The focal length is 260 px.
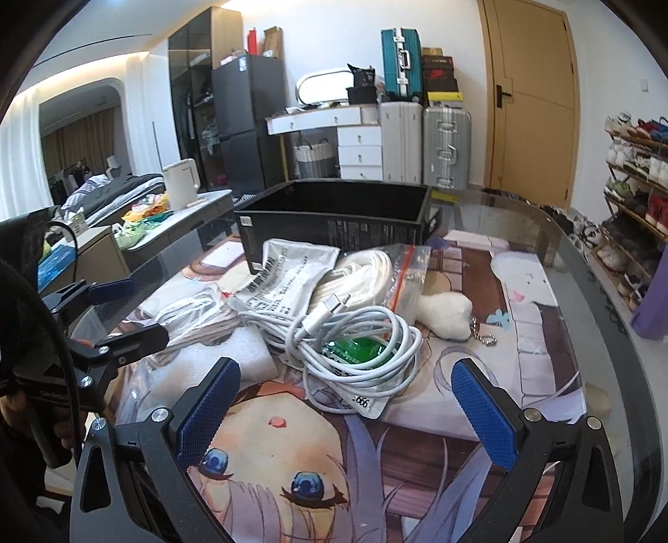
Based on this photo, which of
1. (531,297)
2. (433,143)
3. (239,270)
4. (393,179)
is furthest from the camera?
(393,179)

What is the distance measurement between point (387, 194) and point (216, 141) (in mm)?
2727

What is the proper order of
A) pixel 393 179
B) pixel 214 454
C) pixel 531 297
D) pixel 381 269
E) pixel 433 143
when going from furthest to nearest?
1. pixel 393 179
2. pixel 433 143
3. pixel 531 297
4. pixel 381 269
5. pixel 214 454

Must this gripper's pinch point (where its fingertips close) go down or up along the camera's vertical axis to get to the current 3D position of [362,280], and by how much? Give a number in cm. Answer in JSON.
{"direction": "up", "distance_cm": 4.3}

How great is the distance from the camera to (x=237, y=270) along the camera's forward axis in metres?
0.279

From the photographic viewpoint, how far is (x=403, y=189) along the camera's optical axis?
27.0cm

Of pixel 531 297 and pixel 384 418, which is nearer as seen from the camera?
pixel 384 418

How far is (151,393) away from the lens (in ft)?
0.464

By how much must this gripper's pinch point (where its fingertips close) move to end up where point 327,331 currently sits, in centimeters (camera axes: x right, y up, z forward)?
(-1.2, 1.4, 1.2)

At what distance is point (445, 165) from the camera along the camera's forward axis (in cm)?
156.6

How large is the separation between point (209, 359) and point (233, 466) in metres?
0.072

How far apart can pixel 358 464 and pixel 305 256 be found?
0.503ft

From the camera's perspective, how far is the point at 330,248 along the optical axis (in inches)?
7.77

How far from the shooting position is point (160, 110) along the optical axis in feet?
6.358

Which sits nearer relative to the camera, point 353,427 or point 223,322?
point 353,427

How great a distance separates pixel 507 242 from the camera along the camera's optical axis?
1.022 ft

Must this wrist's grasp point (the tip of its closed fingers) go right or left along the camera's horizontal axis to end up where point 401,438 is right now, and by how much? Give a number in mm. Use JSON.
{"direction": "right", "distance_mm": 29}

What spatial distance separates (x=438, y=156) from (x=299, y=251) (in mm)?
1761

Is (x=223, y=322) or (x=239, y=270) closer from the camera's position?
(x=223, y=322)

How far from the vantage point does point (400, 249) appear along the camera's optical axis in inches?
7.27

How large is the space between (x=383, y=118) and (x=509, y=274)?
1759mm

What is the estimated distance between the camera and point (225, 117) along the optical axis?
183.8cm

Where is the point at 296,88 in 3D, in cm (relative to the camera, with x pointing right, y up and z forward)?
(-48.0, 190.8, 185.1)

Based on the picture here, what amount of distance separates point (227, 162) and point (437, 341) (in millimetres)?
2671

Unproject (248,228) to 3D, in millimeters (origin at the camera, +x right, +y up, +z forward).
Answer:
(-96, 60, 233)

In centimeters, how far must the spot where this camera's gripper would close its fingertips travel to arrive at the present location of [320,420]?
4.4

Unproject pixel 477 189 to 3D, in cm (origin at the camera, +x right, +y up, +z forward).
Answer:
(114.1, 87.7, 191.5)
